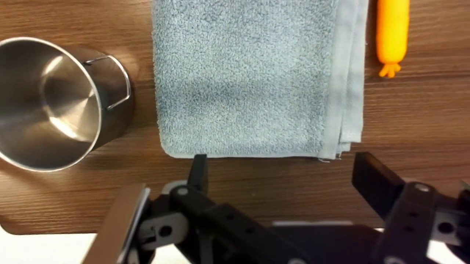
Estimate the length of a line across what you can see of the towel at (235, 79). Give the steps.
Physical size ≈ 16.8 cm
Opposite edges: (155, 79), (362, 79)
Size in the image = 362 − 155 = 207 px
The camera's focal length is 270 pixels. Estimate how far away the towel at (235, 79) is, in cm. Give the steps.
Depth = focal length × physical size ÷ size in the image = 270 × 16.8 ÷ 207 = 21.9 cm
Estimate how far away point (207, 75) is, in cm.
22.1
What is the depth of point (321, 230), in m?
0.092
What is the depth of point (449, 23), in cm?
21.5
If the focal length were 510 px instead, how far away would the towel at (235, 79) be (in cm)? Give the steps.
Depth = focal length × physical size ÷ size in the image = 510 × 16.8 ÷ 207 = 41.4 cm
